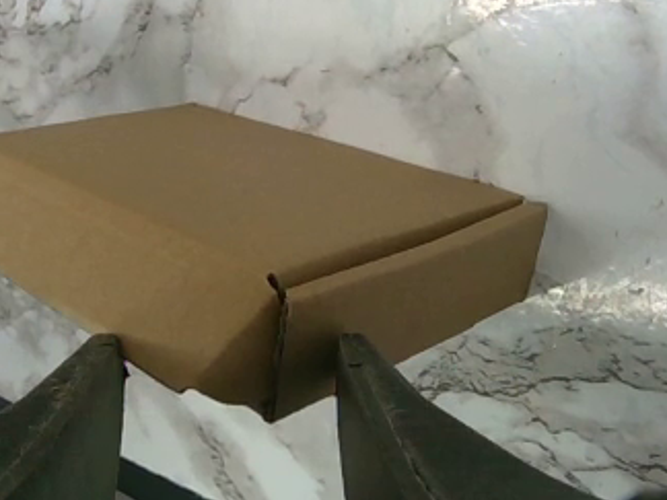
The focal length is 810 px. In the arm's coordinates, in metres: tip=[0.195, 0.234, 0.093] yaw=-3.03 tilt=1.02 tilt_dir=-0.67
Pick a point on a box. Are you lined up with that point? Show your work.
Box: pixel (206, 235)
Where the gripper would land if it went straight down: (232, 355)
Offset right in the image ≈ -0.009 m
Offset up in the image ≈ 0.021 m
Image right, in the arm's axes = (cos(yaw), sin(yaw)) = (cos(-3.03), sin(-3.03)) = (-0.994, -0.111)
Image up, in the arm's axes = (-sin(yaw), cos(yaw)) = (0.111, -0.994)
Move = offset right · image right + offset up · image up = -0.009 · (-0.994, -0.111) + 0.021 · (0.111, -0.994) = (0.011, -0.020) m
Target = tip + move = (0.195, 0.234) + (0.011, -0.020) = (0.206, 0.214) m
Distance to move = √(0.011² + (-0.020)²) = 0.023 m
Lined up (within 0.02 m)? 0.023 ≥ 0.02, so no
